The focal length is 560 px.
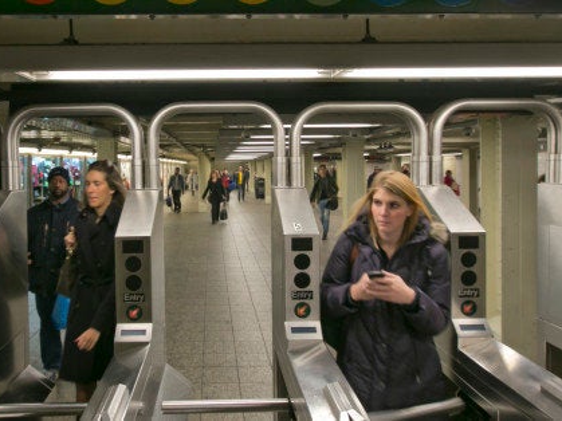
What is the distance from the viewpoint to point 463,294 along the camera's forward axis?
9.11 feet

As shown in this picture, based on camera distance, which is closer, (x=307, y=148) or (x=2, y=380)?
(x=2, y=380)

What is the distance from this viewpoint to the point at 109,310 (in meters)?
2.71

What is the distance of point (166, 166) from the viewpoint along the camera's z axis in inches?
1077

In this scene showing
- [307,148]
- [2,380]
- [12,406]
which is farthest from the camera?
[307,148]

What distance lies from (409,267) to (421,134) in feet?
3.26

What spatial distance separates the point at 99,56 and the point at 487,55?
5.79 ft

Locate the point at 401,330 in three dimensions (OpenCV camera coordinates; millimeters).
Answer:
(452, 453, 2158)

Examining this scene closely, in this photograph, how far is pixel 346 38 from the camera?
11.2 ft

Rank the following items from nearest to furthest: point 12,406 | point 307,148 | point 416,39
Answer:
point 12,406, point 416,39, point 307,148

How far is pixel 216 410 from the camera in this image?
2139 mm

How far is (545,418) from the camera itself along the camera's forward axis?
6.93 feet

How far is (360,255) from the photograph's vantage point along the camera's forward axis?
2220 millimetres

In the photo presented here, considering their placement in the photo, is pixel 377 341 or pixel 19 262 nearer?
pixel 377 341

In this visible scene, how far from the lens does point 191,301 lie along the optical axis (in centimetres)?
650

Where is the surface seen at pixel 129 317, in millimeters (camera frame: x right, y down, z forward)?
(-684, 481, 2478)

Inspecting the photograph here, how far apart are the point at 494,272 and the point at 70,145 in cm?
795

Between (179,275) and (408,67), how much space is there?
5.91m

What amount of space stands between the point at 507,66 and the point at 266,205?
2003 centimetres

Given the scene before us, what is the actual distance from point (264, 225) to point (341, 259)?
40.8 feet

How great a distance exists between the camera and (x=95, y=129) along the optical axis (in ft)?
19.1

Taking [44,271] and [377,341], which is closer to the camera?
[377,341]

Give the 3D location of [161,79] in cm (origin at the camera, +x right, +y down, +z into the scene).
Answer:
(-64, -71, 298)
